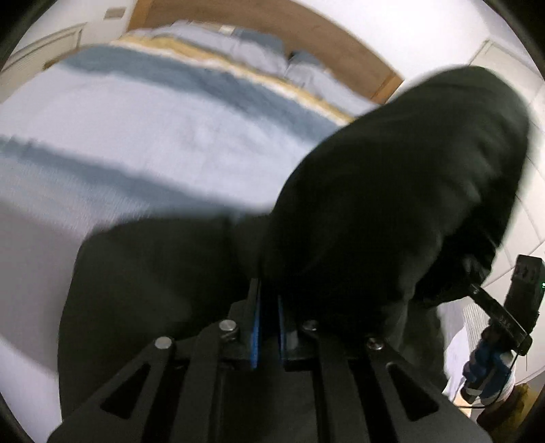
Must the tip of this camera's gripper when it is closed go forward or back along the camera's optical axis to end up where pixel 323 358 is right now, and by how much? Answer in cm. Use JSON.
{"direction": "back", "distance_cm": 7.3}

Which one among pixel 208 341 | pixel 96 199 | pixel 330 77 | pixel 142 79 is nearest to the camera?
pixel 208 341

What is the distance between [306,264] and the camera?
0.291 ft

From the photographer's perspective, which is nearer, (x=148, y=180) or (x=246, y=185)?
(x=148, y=180)

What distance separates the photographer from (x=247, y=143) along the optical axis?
38.7 centimetres

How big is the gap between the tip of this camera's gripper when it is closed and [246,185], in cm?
22.3

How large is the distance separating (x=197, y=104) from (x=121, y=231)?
378mm

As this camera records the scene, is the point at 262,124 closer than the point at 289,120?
Yes

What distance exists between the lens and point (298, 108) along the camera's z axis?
2.170 ft

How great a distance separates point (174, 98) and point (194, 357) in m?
0.502

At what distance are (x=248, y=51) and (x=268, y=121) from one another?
25.16 inches

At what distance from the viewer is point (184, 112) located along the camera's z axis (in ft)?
1.169

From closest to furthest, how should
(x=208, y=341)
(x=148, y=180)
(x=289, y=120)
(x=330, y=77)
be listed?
1. (x=208, y=341)
2. (x=148, y=180)
3. (x=289, y=120)
4. (x=330, y=77)

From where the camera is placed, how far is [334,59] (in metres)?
0.971

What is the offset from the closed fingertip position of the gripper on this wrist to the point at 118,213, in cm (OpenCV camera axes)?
(-17.7, -5.4, 6.7)

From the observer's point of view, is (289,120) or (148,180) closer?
(148,180)

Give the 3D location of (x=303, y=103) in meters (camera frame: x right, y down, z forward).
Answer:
(0.143, -0.526, 0.750)

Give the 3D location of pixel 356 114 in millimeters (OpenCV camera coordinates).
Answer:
(490, -648, 981)

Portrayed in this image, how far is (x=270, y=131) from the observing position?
0.461m

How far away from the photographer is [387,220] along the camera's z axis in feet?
0.209

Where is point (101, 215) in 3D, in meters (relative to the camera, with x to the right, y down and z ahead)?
(-0.195, -0.016, 0.185)

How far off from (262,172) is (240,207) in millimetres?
100

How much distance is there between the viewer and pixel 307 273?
0.290ft

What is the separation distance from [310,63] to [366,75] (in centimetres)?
48.1

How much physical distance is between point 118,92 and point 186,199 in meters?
0.349

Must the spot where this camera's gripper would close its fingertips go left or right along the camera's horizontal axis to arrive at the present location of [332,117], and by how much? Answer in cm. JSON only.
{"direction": "right", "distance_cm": 28.8}

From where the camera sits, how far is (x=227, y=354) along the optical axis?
6.2 centimetres
